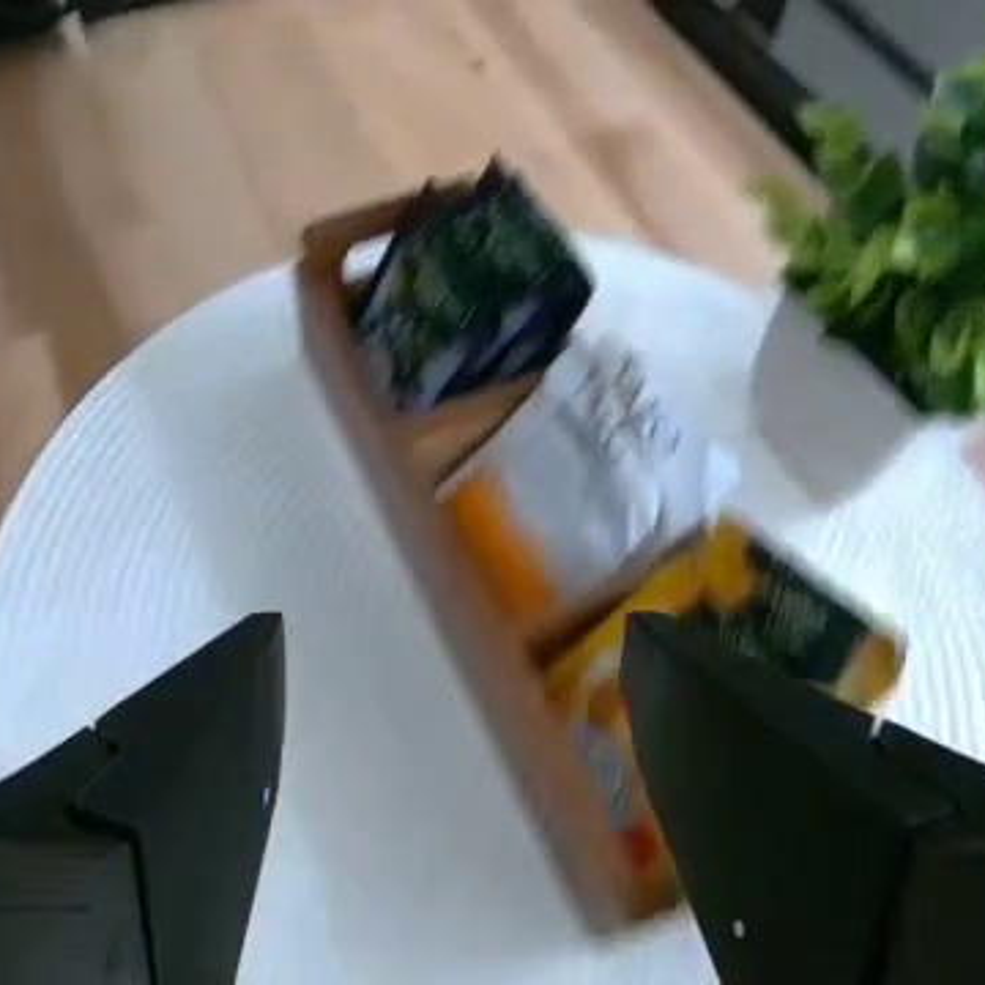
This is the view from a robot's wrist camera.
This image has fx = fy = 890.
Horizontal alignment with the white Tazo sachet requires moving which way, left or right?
The white Tazo sachet? right.

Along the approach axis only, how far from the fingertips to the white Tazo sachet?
It's 16.3 centimetres.

